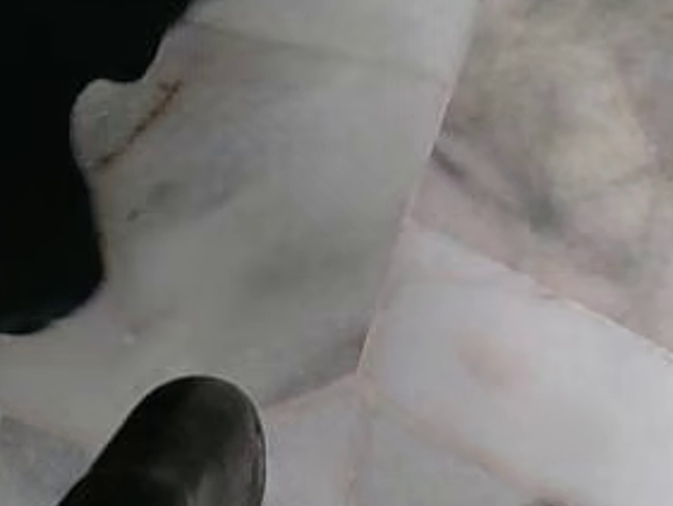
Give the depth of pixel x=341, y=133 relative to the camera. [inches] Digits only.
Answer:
26.5
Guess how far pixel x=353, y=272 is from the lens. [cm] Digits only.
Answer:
65.6
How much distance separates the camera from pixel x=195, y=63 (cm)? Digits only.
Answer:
70.6
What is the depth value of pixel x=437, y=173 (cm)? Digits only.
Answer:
65.2
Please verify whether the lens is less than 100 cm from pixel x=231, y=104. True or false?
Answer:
true
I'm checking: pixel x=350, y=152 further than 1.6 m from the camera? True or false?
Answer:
false
